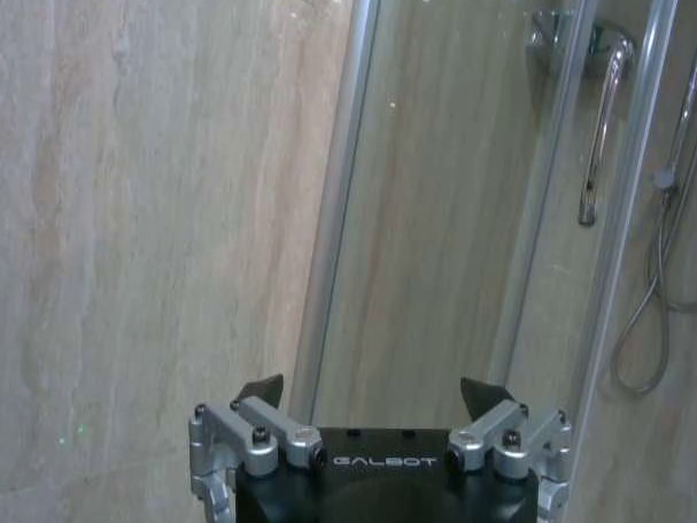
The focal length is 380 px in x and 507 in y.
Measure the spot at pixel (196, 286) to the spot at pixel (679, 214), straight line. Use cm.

About 122.1 cm

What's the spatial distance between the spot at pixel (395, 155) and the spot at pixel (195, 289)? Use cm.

About 37.3 cm

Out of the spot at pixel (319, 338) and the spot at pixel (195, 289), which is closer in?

The spot at pixel (195, 289)

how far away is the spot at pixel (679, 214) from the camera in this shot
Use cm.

About 100.6 cm

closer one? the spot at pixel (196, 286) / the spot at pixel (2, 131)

The spot at pixel (2, 131)

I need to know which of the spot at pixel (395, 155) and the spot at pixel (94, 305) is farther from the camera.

The spot at pixel (395, 155)

